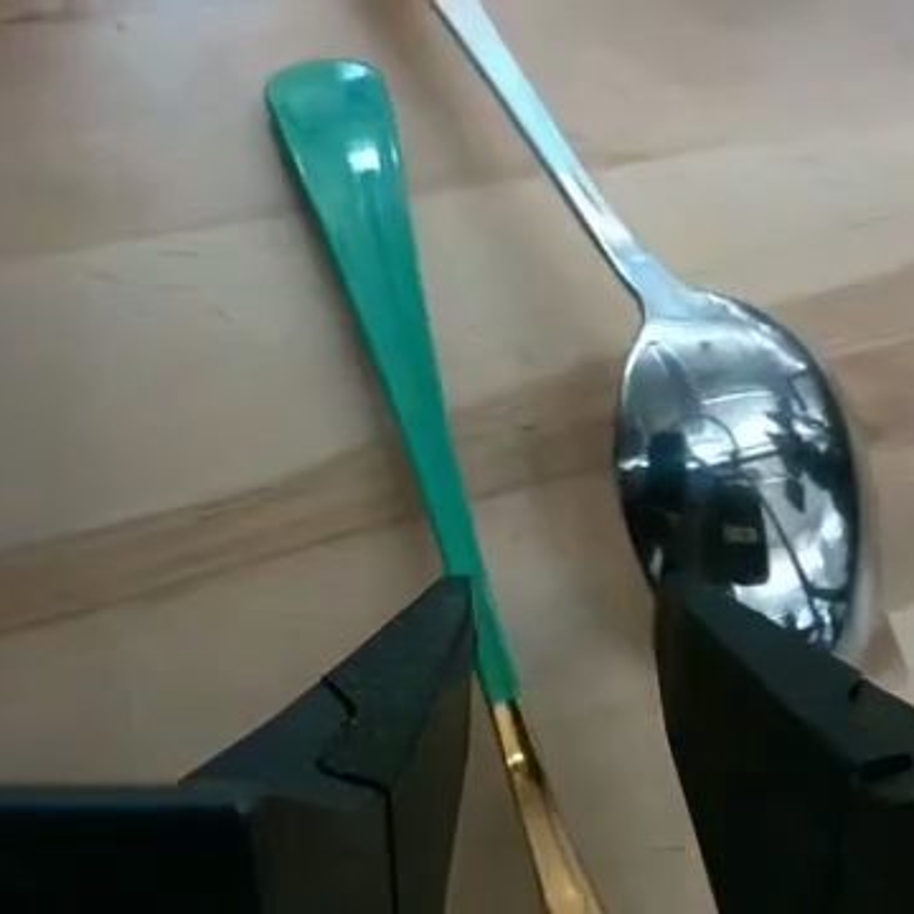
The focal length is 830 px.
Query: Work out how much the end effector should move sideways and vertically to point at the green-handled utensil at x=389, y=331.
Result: Left 2.5cm, then up 3.2cm.
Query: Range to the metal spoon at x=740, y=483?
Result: 11.4cm.
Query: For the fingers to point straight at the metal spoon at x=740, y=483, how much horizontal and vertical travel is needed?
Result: Right 2.4cm, then up 1.4cm.
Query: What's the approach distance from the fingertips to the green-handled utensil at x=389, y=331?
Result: 2.7cm.
